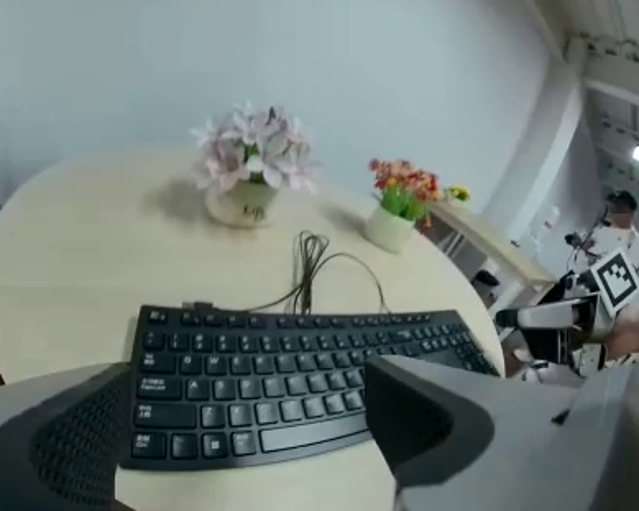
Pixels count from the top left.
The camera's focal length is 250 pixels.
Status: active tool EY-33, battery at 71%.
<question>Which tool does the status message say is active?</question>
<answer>The active tool is EY-33.</answer>
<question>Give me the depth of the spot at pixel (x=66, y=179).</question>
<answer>About 9.6 inches</answer>
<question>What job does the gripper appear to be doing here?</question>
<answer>It seems to be reaching for, or about to handle, the black keyboard on the table.</answer>
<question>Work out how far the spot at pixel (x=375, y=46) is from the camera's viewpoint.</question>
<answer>About 44.1 inches</answer>
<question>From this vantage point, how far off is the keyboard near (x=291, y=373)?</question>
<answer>About 7.5 inches</answer>
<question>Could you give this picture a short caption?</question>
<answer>A gripper hovers over a black keyboard on a pale wooden table decorated with two pots of flowers.</answer>
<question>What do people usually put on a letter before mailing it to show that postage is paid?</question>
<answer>A stamp</answer>
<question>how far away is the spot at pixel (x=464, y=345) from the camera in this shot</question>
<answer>About 13.1 inches</answer>
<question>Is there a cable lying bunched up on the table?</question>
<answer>Yes, a dark cable is bunched up on the table.</answer>
